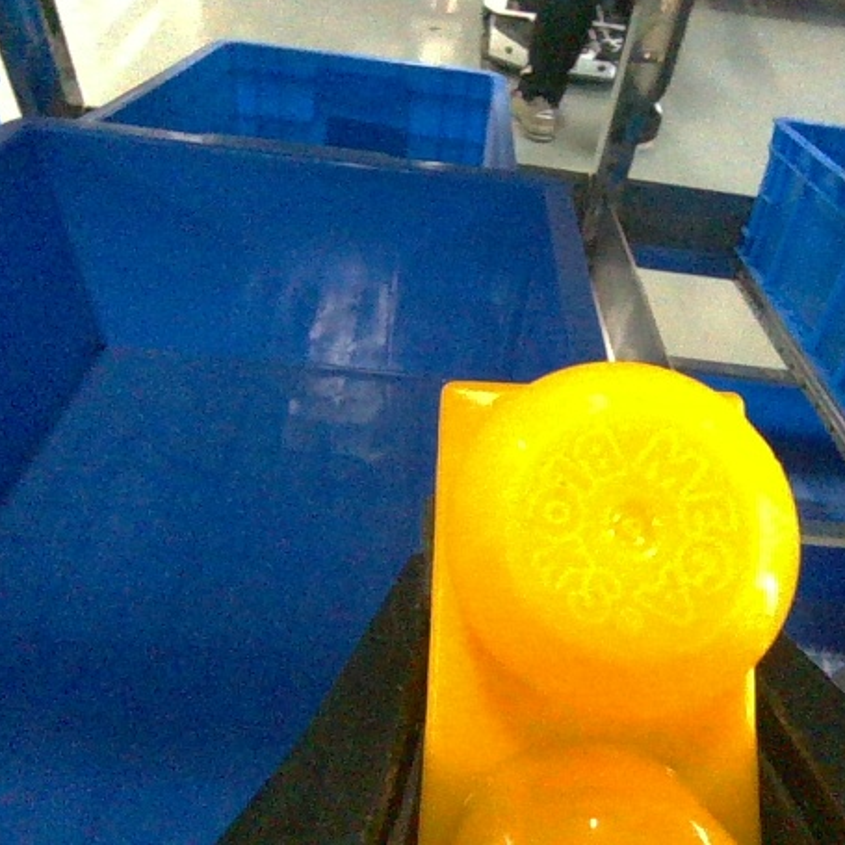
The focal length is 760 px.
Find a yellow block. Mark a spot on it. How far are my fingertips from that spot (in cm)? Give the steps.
Where the fingertips would meet: at (551, 584), depth: about 10.0 cm
Yellow block: at (628, 545), depth: about 6.4 cm
Ahead = object depth - fingertip depth = 6.4 - 10.0 = -3.6 cm
Right of the fingertips: about 0.3 cm
Down from the fingertips: about -1.1 cm
Distance = sqrt(ahead^2 + right^2 + down^2) = sqrt((-3.6)^2 + 0.3^2 + (-1.1)^2) = 3.8 cm
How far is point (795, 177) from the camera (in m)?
0.82
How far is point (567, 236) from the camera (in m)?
0.45
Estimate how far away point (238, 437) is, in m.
0.52
